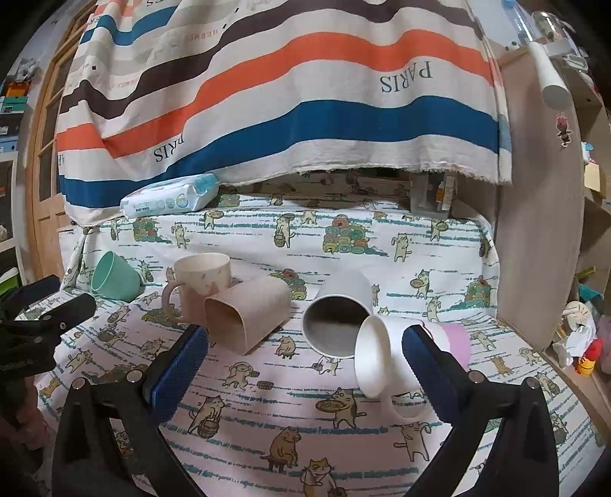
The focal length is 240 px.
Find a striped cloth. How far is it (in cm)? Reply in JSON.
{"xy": [243, 90], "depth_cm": 33.5}
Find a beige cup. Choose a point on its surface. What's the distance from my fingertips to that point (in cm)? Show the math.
Where the fingertips would meet: at (307, 322), depth ~ 12.9 cm
Beige cup: at (244, 313), depth ~ 24.3 cm
Ahead = object depth - fingertip depth = 24.3 - 12.9 = 11.4 cm
Right of the fingertips ~ -6.6 cm
Down from the fingertips ~ 2.3 cm
Distance = sqrt(ahead**2 + right**2 + down**2) = sqrt(11.4**2 + (-6.6)**2 + 2.3**2) = 13.4 cm
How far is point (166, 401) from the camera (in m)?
0.060
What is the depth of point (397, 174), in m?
0.482
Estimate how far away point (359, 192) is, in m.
0.493
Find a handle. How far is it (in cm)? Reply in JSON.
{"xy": [170, 285], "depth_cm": 25.7}
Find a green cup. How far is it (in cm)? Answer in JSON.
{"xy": [115, 280], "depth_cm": 33.5}
